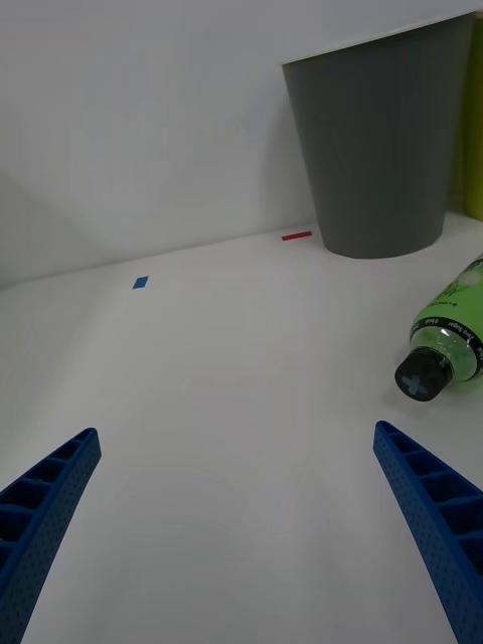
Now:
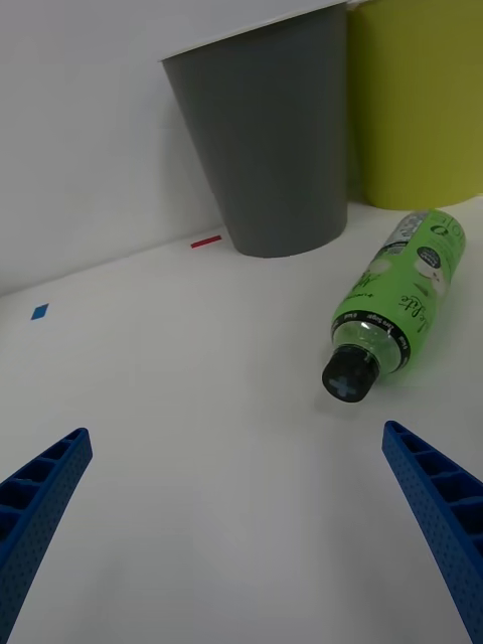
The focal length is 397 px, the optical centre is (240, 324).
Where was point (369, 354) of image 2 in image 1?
[445, 359]
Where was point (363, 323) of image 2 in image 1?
[443, 330]
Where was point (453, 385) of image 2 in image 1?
out of view
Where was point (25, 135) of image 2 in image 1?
[150, 124]
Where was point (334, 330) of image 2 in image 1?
[413, 332]
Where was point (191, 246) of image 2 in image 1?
[282, 238]
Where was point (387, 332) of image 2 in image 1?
[466, 341]
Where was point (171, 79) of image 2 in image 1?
[289, 82]
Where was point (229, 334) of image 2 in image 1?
[310, 324]
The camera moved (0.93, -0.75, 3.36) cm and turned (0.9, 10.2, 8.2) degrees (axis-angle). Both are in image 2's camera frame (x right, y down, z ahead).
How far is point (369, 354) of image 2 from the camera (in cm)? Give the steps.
Match in image 1: (445, 359)
Lens distortion: small
With the camera's turn undone = (445, 359) rotated by (-0.9, -10.2, -8.2) degrees = (366, 340)
Parallax in y = 340 - 354 = -14 px
Pixels from centre = 340 - 324 = 16 px
Depth = (focal length * move down - pixels from centre * move ahead) / parallax = (397 * (-0.75) - 16 * 3.36) / (-14) = (-297.75 - 53.76) / (-14) = -351.51 / (-14) = 25.1 cm
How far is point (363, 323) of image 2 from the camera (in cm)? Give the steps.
Match in image 1: (443, 330)
Lens distortion: small
With the camera's turn undone = (443, 330) rotated by (-0.9, -10.2, -8.2) degrees = (360, 313)
Parallax in y = 313 - 323 = -10 px
Pixels from centre = 313 - 324 = -11 px
Depth = (focal length * move down - pixels from centre * move ahead) / parallax = (397 * (-0.75) - (-11) * 3.36) / (-10) = (-297.75 - (-36.96)) / (-10) = -260.79 / (-10) = 26.1 cm
